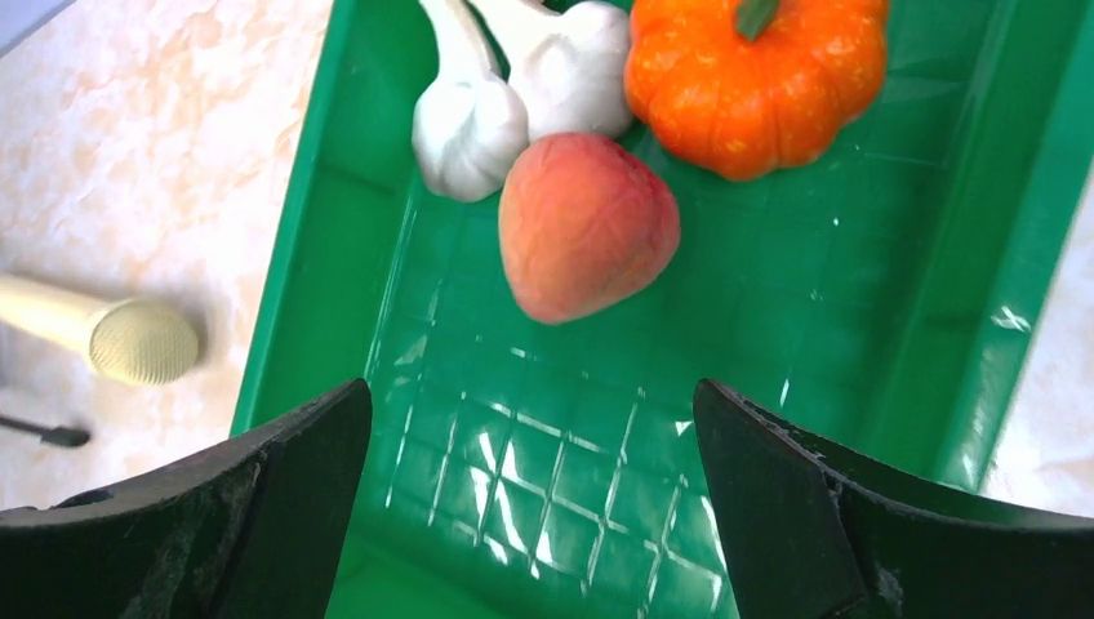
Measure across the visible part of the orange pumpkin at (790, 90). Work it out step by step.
Real span ~ 7.6 cm
Edge pixels: (626, 90), (879, 90)
Span in pixels = 879 - 626 = 253 px
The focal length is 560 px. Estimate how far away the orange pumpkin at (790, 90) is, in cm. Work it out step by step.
Distance from the camera = focal length * real span / span in pixels = 560 * 7.6 / 253 = 16.8 cm
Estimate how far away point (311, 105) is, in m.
0.219
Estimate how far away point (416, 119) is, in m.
0.250
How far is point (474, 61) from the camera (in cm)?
23.0
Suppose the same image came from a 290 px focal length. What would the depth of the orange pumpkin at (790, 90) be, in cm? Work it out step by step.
Distance from the camera = focal length * real span / span in pixels = 290 * 7.6 / 253 = 8.7 cm
